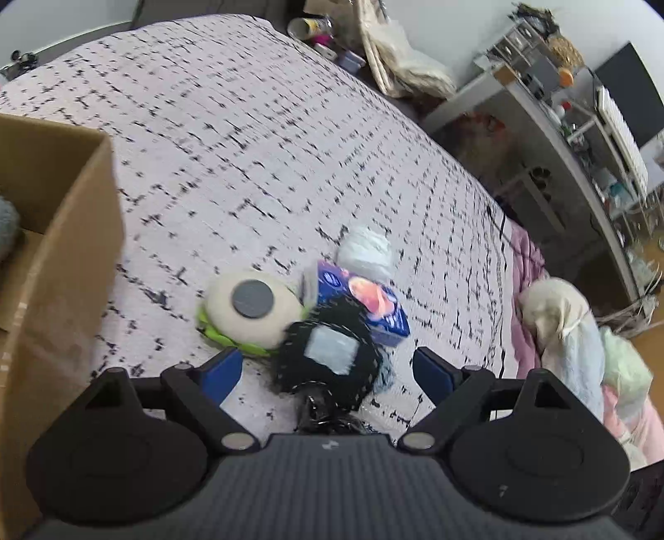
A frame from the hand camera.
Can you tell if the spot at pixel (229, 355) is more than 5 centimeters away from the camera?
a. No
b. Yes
b.

